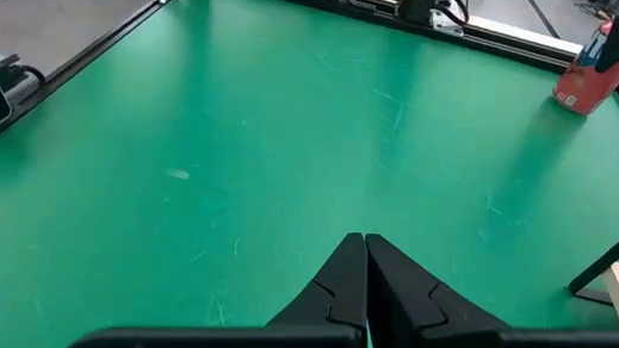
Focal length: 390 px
The range from the camera to the point at x=29, y=124 is 14 inches.
The z-distance from the camera to the point at x=26, y=206 is 12 inches.
From where the picture was taken, the point at x=581, y=175 is about 17 inches away.
